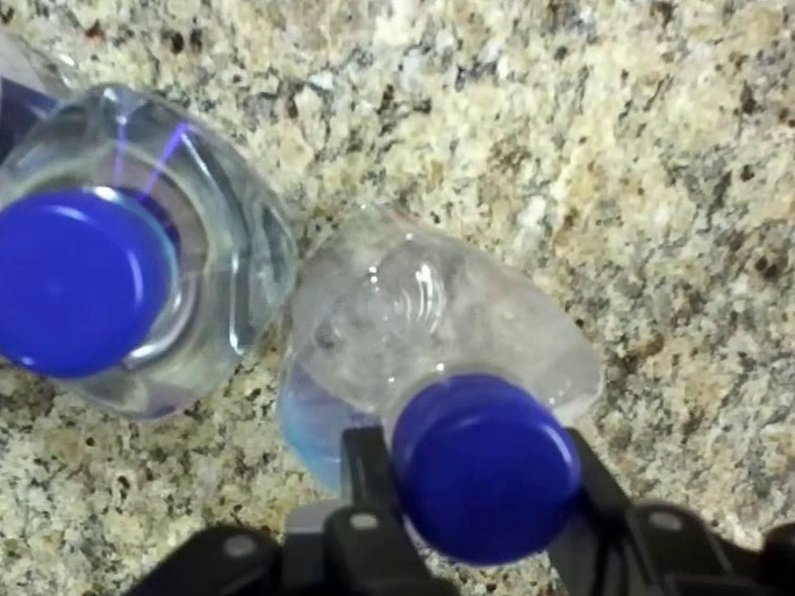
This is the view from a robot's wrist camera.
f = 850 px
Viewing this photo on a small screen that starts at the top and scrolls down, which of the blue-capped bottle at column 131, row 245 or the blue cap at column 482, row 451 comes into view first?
the blue-capped bottle
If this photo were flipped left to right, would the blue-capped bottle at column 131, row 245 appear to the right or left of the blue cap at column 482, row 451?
right
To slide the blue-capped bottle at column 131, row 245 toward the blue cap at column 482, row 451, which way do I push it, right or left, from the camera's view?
right
